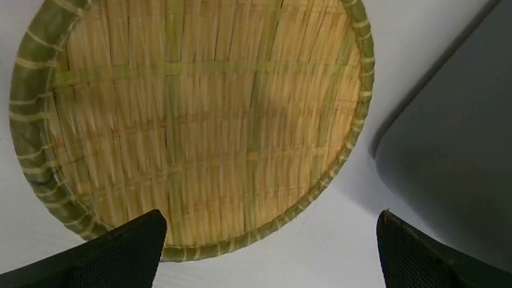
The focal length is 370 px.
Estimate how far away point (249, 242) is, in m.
0.234
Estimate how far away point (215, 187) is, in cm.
21.1
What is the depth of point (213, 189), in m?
0.211
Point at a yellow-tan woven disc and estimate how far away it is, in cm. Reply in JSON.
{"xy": [195, 101], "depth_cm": 18.0}
